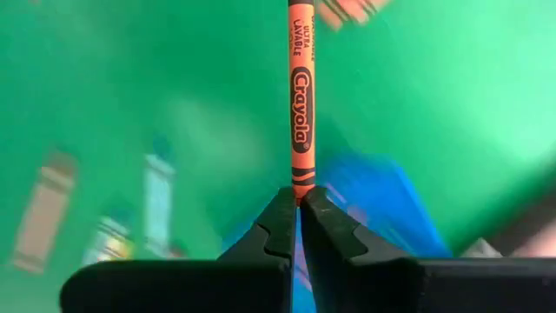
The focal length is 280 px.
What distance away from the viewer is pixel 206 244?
227 mm

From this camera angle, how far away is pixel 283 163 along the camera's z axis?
21.7 centimetres

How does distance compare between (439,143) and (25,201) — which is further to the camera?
(439,143)

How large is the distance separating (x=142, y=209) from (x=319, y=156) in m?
0.14

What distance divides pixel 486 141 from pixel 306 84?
0.812 feet

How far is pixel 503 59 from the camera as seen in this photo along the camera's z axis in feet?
0.76

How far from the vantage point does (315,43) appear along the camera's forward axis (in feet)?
0.62

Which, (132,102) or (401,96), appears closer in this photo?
(132,102)

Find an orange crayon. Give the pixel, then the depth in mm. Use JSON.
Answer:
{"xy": [301, 96], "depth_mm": 98}

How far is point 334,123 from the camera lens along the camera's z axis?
0.706 ft

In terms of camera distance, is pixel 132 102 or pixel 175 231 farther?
pixel 175 231

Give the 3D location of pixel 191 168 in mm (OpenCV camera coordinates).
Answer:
(-60, 10, 200)

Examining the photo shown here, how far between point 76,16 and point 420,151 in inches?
10.34

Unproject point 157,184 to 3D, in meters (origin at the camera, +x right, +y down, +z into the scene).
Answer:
(-0.084, 0.021, 0.198)

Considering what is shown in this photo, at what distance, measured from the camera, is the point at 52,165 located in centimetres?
17.7

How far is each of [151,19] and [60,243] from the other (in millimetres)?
166

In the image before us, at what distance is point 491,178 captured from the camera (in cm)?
28.1

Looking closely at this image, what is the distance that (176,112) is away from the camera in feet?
0.60
